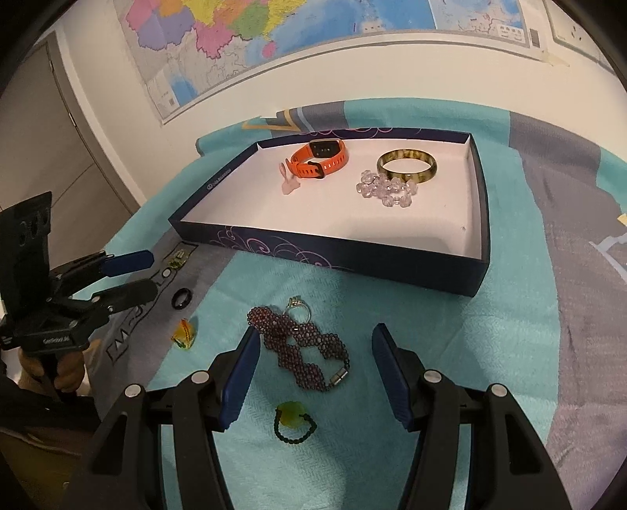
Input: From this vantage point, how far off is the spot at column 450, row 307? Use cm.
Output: about 12.0 cm
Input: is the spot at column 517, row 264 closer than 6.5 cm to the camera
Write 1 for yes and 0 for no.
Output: 0
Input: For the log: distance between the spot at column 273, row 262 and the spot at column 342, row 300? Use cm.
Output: about 6.8 cm
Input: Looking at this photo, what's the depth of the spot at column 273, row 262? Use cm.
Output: about 18.6 cm
